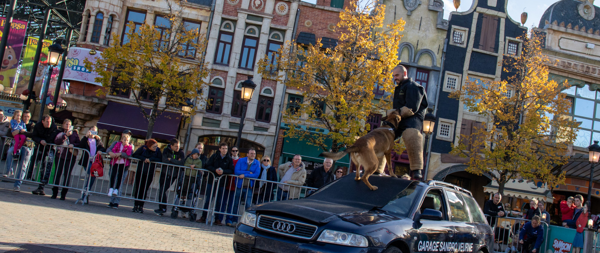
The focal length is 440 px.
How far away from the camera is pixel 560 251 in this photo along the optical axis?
1096cm

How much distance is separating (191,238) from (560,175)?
19687 millimetres

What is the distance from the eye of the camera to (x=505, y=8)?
28.0 meters

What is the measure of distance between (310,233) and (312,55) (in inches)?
581

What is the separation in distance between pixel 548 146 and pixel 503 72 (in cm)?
510

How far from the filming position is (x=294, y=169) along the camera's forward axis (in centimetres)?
1086

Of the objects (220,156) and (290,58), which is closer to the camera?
(220,156)

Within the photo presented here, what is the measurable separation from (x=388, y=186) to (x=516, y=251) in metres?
6.99

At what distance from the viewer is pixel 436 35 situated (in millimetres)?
27004

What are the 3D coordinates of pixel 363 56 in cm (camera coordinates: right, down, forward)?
(272, -299, 1892)

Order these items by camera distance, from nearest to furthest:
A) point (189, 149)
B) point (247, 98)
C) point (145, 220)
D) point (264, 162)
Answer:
point (145, 220), point (264, 162), point (247, 98), point (189, 149)

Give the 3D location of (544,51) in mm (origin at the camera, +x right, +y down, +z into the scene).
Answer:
(14968, -4554, 27074)

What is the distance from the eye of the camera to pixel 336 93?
1841 cm

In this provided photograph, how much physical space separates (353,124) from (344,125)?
386 mm

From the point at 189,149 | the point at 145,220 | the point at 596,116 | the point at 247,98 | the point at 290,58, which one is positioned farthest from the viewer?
the point at 596,116

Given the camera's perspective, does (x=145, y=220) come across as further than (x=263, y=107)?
No

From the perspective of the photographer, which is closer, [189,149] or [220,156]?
[220,156]

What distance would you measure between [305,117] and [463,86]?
8371 millimetres

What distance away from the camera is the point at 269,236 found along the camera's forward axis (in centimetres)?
488

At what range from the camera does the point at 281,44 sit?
24683 millimetres

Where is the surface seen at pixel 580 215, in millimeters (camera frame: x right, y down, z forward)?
(7354, 2324, 11611)

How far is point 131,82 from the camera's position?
65.5 feet

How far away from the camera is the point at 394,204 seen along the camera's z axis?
536cm
